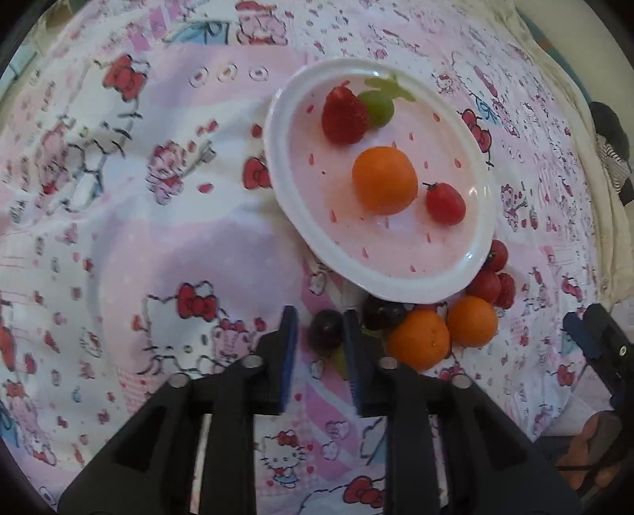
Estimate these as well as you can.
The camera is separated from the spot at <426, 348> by 5.0 inches.
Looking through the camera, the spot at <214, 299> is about 4.6 inches away.
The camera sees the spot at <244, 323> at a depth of 4.9 inches.
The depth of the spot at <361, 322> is 5.7 inches.
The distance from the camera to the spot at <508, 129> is 8.8 inches.
